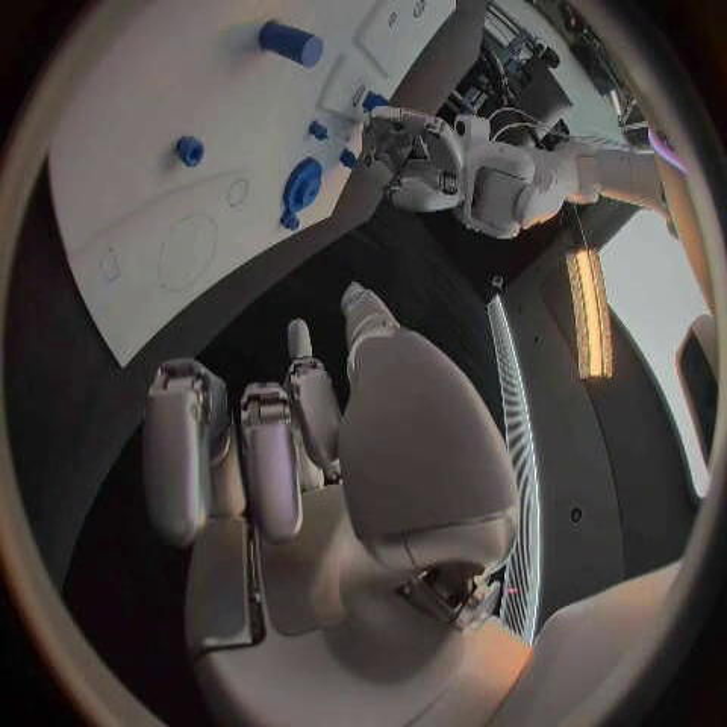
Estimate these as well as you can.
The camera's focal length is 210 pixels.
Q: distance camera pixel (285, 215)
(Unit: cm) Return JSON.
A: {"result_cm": 23.1}
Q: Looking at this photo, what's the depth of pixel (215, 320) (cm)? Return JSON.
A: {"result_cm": 24.9}
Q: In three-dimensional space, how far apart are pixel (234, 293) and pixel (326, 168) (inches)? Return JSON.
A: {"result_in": 7.8}
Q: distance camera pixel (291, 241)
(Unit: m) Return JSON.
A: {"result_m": 0.324}
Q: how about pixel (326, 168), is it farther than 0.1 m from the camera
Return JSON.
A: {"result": true}
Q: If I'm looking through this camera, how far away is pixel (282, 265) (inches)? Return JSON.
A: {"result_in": 13.9}
